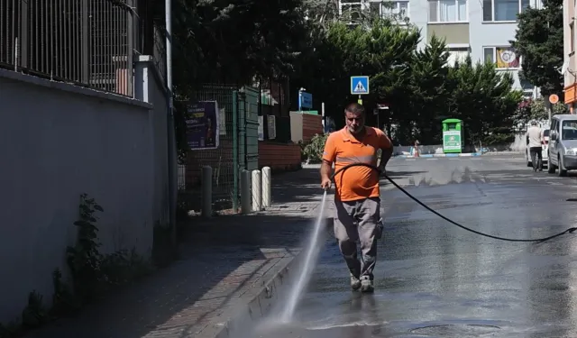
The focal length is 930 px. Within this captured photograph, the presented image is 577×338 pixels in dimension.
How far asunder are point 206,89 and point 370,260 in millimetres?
10210

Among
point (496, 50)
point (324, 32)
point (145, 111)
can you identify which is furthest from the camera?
point (496, 50)

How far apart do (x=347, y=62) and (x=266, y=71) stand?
116 feet

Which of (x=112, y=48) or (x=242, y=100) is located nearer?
(x=112, y=48)

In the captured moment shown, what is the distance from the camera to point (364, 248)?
9.30m

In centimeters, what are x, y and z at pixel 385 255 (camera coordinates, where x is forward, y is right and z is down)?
(1228, 128, 114)

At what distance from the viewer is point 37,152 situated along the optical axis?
7.45 metres

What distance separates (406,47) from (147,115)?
50.9m

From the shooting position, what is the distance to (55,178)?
7.93m

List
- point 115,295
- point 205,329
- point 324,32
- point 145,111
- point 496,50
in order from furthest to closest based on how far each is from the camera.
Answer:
1. point 496,50
2. point 324,32
3. point 145,111
4. point 115,295
5. point 205,329

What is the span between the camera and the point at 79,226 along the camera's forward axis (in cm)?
853

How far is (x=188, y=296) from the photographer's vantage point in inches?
355

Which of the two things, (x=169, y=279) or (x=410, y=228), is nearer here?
(x=169, y=279)

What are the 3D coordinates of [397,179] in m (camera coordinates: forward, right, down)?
(30.42, 3.56, 0.35)

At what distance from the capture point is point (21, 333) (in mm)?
7105

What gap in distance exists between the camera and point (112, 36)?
10508 millimetres

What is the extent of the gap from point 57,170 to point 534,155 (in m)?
27.8

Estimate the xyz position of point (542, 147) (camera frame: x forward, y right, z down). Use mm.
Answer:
(33094, 9041, -771)

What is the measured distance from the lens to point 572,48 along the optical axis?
4612 centimetres

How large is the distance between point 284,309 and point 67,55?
315 cm

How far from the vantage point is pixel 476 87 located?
61625 mm

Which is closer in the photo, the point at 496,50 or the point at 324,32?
the point at 324,32

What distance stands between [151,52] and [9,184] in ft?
22.4
